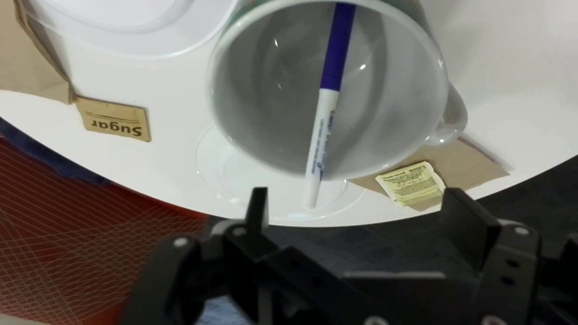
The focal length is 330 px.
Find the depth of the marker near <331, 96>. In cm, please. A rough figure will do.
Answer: I'd estimate 19 cm.
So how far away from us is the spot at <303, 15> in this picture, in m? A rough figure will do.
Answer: Its depth is about 0.21 m.
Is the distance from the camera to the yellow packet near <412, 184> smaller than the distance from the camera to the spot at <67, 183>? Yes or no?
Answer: Yes.
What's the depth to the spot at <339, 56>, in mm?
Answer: The camera is 186 mm from the spot at <339, 56>.
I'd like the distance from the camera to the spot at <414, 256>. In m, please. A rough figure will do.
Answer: That's 1.93 m.
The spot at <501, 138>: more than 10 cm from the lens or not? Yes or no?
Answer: Yes.
